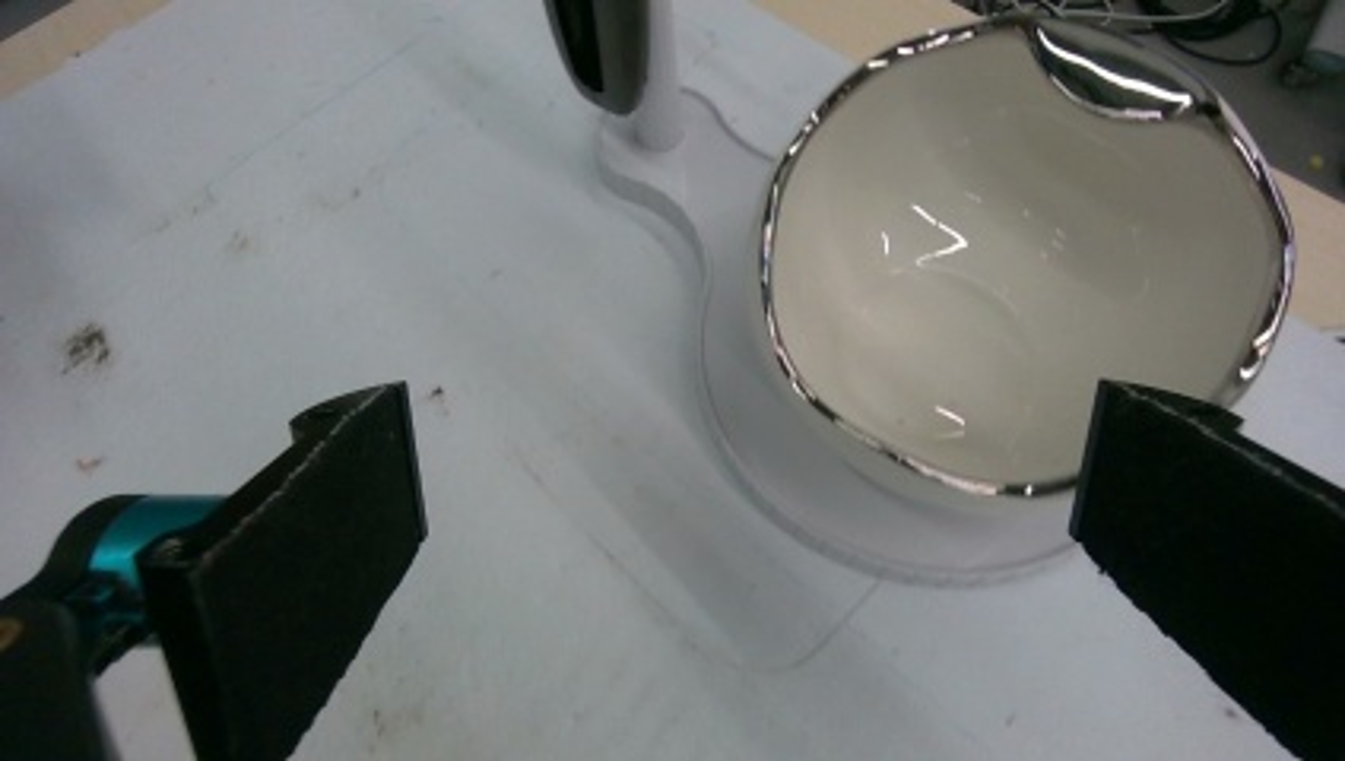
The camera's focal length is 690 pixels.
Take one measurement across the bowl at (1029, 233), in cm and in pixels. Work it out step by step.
Physical size ≈ 13.5 cm
Edge pixels: (772, 372), (1244, 132)
Apparent size = √((1244 - 772)² + (372 - 132)²) = 530 px
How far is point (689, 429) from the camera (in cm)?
25.5
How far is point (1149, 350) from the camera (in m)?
0.20
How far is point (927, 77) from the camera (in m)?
0.19
